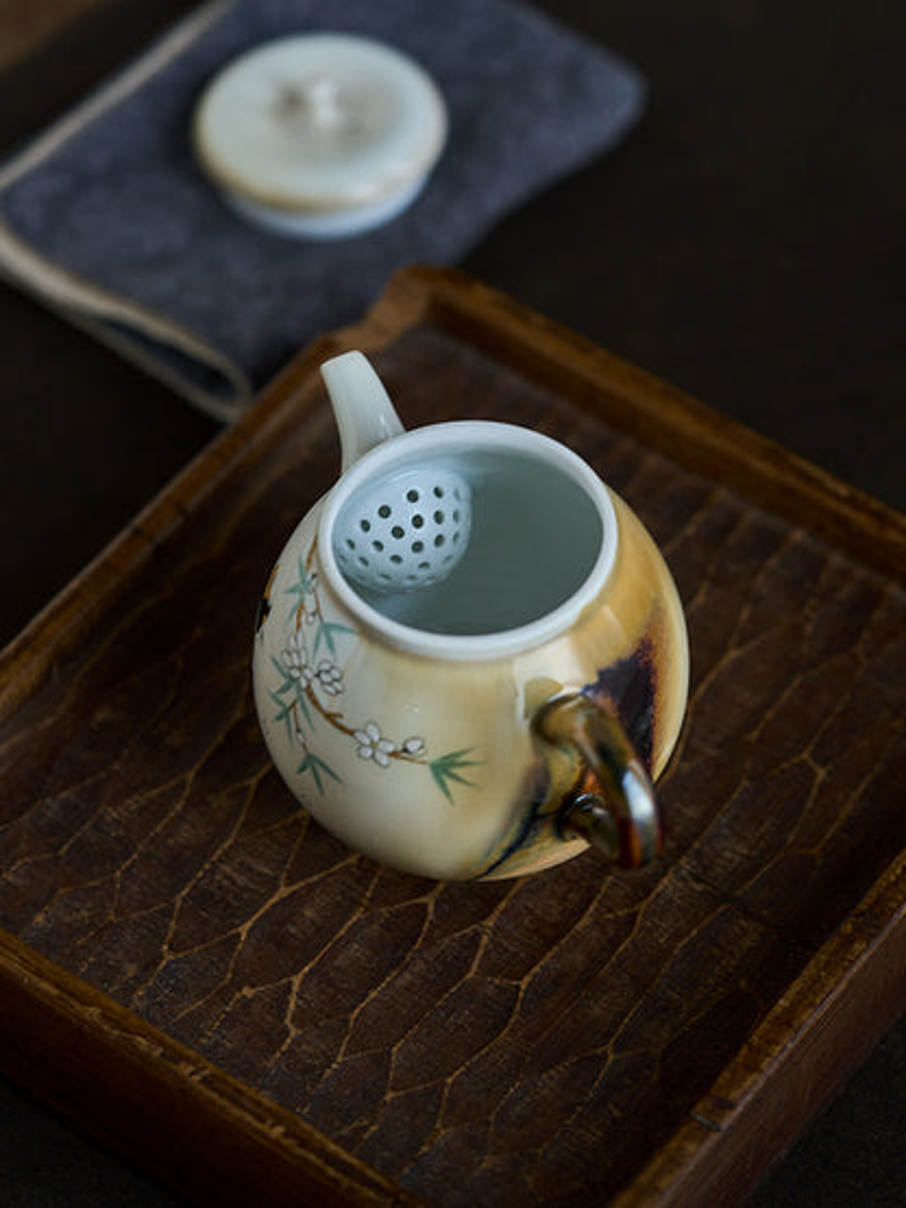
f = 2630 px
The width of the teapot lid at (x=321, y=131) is 6.8 centimeters.
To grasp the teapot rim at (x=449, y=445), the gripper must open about 5.7 centimeters.
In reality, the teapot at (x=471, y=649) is 8.4 centimeters wide.
